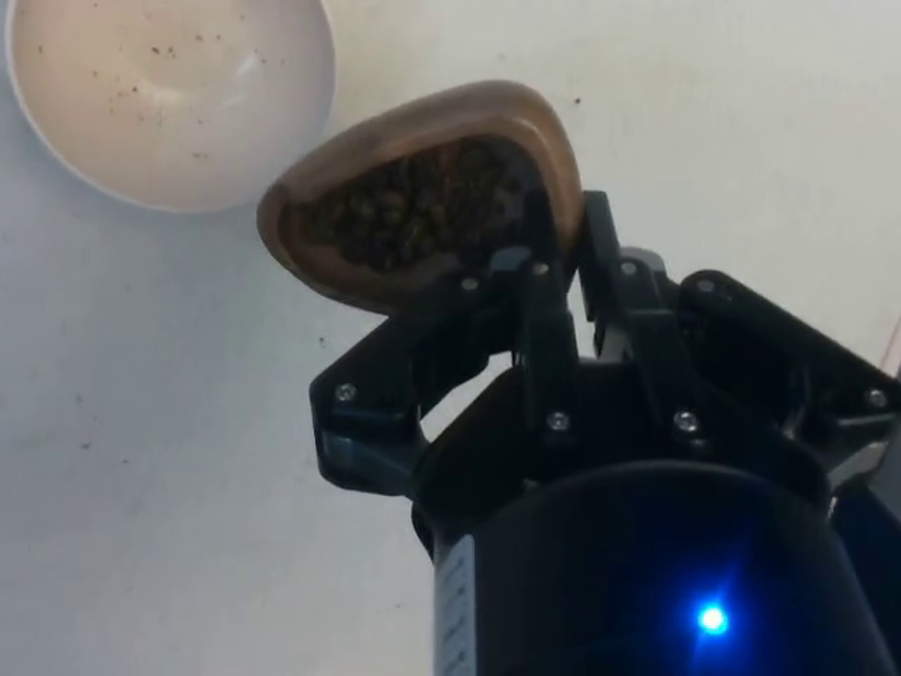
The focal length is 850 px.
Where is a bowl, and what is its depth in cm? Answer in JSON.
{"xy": [168, 97], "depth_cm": 37.6}
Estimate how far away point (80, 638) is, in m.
0.554
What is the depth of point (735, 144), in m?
0.468
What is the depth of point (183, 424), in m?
0.482
